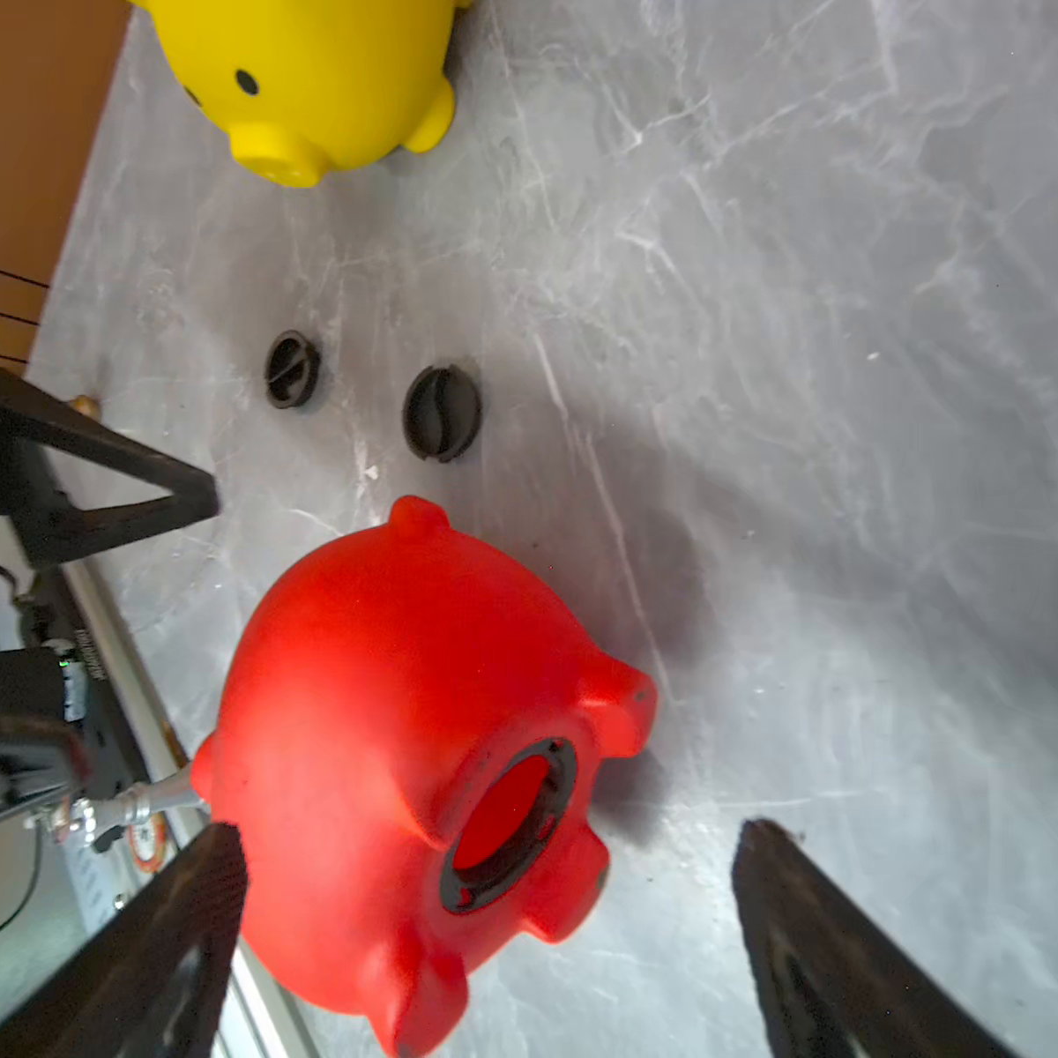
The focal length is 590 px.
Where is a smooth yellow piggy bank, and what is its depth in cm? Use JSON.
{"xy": [322, 82], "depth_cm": 19.4}
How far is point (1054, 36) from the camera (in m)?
0.137
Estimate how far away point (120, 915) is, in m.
0.074
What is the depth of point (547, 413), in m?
0.209
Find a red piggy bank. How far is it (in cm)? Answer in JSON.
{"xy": [428, 711], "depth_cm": 12.6}
